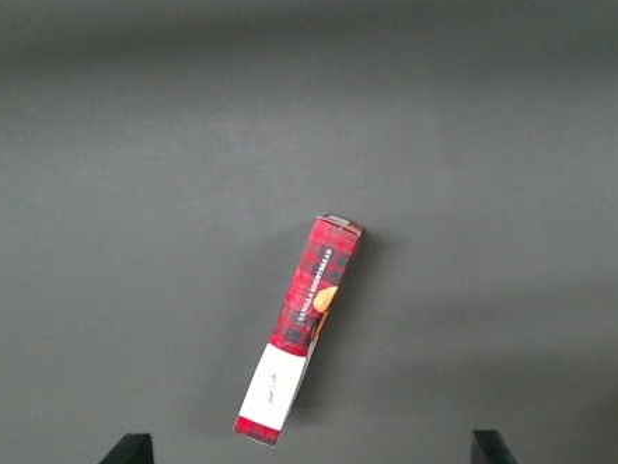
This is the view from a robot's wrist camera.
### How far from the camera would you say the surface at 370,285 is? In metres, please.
Depth: 0.555 m.

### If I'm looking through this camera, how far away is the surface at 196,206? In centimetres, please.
The surface at 196,206 sits about 56.8 cm away.

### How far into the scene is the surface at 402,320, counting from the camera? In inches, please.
About 21.7 in from the camera.

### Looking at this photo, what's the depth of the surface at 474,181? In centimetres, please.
53.6 cm or so.

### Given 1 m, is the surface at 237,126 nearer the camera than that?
yes

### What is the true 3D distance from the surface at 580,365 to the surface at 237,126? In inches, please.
Around 16.9 in.

